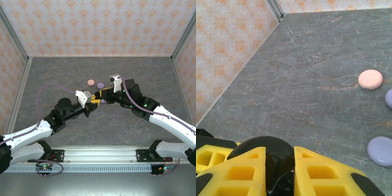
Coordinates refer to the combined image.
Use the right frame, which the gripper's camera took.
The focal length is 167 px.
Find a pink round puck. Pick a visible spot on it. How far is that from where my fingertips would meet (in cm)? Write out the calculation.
Where the fingertips would meet: pixel (281, 154), depth: about 9.3 cm
Pink round puck: pixel (370, 79), depth: about 36.6 cm
Forward = object depth - fingertip depth = 36.6 - 9.3 = 27.3 cm
Right of the fingertips: about 19.8 cm
Down from the fingertips: about -6.5 cm
Total distance = sqrt(forward^2 + right^2 + down^2) = sqrt(27.3^2 + 19.8^2 + (-6.5)^2) = 34.3 cm
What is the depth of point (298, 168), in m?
0.07
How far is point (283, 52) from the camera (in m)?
0.61
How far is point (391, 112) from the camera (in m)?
0.33
